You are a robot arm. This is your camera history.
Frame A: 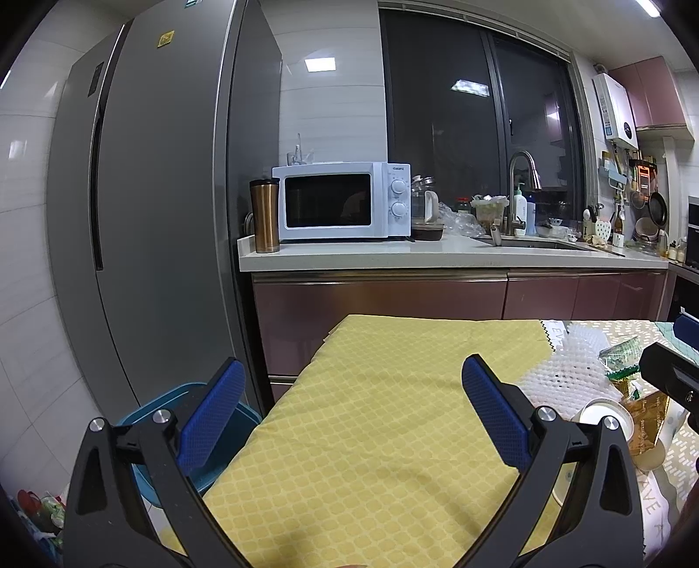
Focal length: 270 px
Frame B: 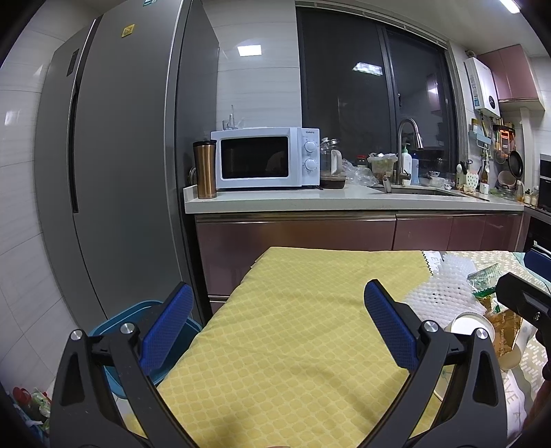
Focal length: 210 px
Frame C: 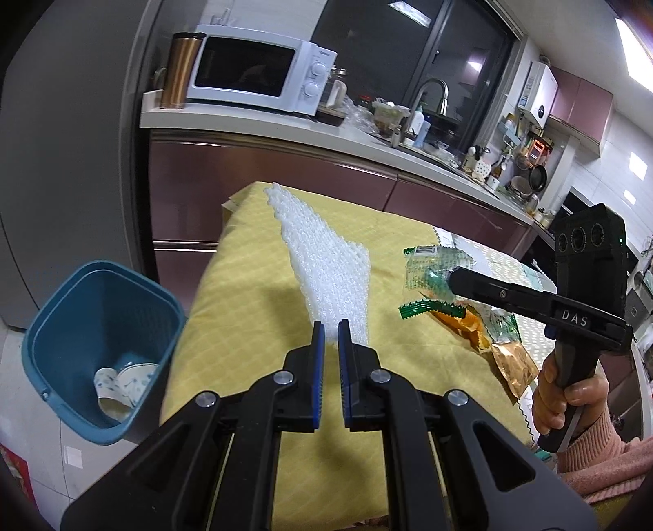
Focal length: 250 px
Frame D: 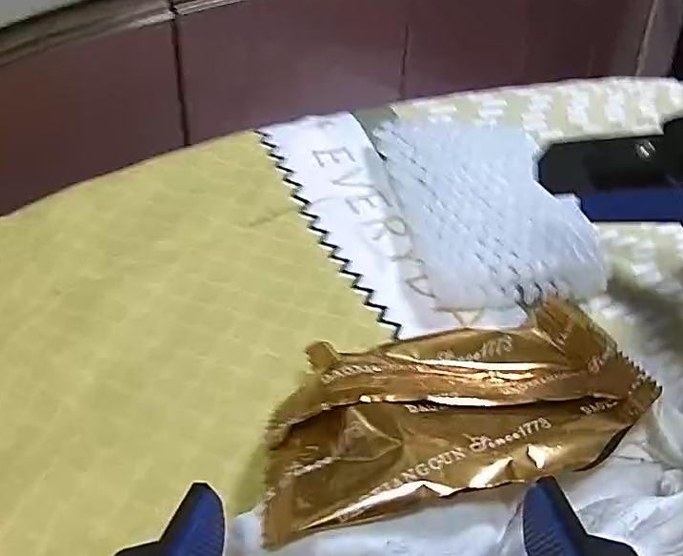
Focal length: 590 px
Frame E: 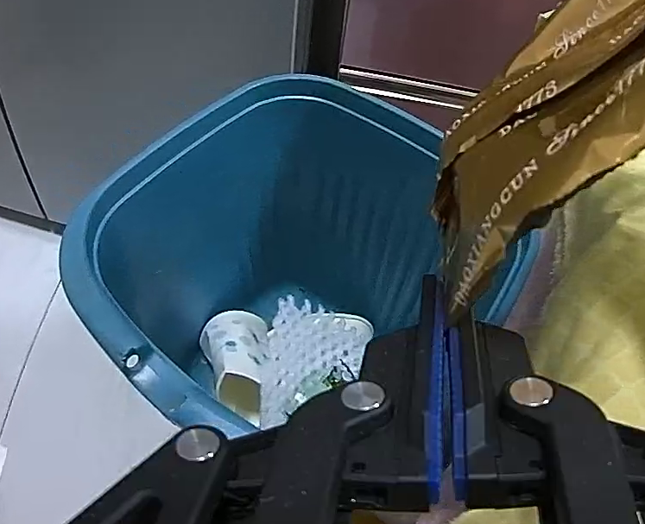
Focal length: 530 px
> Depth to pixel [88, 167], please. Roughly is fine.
approximately 780 millimetres
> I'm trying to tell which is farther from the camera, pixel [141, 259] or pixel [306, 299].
pixel [306, 299]
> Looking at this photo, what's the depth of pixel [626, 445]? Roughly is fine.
approximately 69 millimetres
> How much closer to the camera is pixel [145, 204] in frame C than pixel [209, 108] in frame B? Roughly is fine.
393 millimetres
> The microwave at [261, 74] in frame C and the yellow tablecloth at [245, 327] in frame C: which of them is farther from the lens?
the microwave
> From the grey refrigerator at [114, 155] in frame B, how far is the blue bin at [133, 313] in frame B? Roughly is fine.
approximately 503 millimetres
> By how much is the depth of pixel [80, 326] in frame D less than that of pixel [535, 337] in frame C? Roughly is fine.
144 millimetres
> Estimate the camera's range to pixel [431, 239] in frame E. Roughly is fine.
approximately 311 millimetres
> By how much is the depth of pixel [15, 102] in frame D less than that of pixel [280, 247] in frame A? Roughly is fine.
363 millimetres
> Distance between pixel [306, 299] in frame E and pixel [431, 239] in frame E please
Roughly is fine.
approximately 143 millimetres
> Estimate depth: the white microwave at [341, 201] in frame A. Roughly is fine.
approximately 828 millimetres
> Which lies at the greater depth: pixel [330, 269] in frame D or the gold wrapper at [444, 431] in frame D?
pixel [330, 269] in frame D
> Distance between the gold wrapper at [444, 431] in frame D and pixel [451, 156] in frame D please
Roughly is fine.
approximately 160 millimetres
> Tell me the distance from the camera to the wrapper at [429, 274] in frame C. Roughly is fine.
approximately 178 millimetres
